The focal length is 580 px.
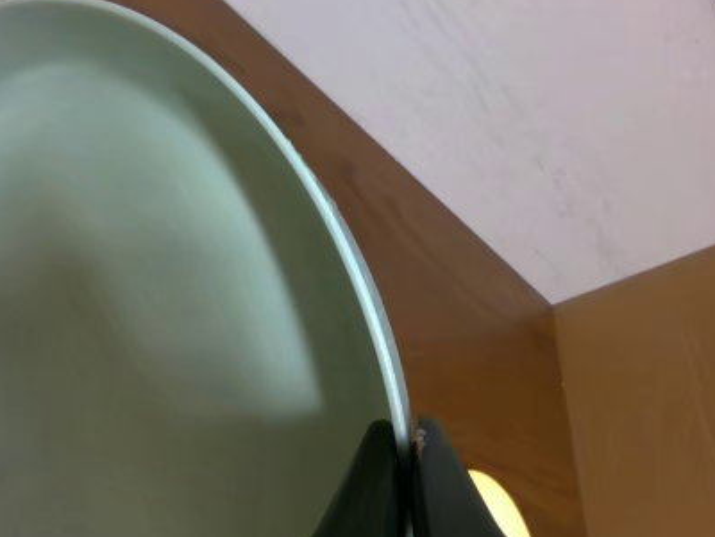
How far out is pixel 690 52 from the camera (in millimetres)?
550

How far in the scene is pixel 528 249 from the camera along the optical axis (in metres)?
0.794

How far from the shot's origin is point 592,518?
0.699 metres

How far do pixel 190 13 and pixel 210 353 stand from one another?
459 millimetres

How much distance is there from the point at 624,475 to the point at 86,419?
0.711 meters

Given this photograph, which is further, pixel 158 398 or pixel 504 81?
pixel 504 81

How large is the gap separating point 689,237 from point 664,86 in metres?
0.260

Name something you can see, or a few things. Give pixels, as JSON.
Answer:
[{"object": "smooth mint plate", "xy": [92, 290]}]

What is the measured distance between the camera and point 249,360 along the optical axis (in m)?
0.122

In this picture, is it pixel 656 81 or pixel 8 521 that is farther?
pixel 656 81

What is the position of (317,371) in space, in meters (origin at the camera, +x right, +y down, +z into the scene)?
(-0.008, 0.020, 0.114)

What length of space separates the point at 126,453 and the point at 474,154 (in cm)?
59.1

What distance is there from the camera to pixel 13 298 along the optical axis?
0.149m

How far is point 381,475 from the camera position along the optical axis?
0.074 m

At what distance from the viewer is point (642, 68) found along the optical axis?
0.568 meters

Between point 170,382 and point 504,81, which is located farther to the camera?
point 504,81

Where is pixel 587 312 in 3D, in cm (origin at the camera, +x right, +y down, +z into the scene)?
(33.9, 6.5, 83.9)

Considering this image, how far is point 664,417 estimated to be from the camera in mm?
696
